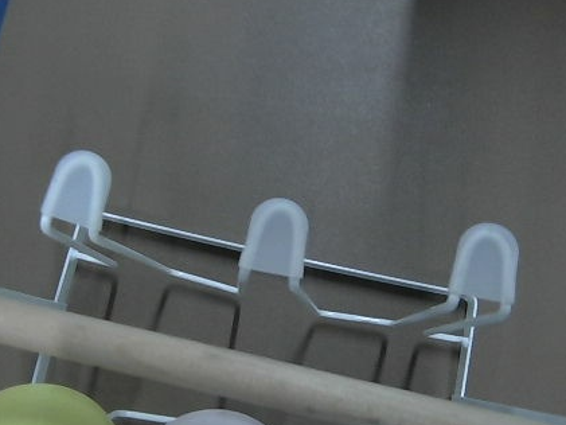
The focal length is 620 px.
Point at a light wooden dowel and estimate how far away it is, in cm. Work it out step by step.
Pixel: (401, 414)
Endpoints: (230, 397), (240, 353)
Apparent size = sqrt((240 - 230)^2 + (397 - 353)^2) = 45 px
True size ≈ 1.3 cm
Distance from the camera = focal length * true size / apparent size = 620 * 1.3 / 45 = 17.9 cm
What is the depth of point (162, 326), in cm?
35.3
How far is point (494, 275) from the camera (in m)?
0.199
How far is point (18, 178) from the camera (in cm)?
37.0
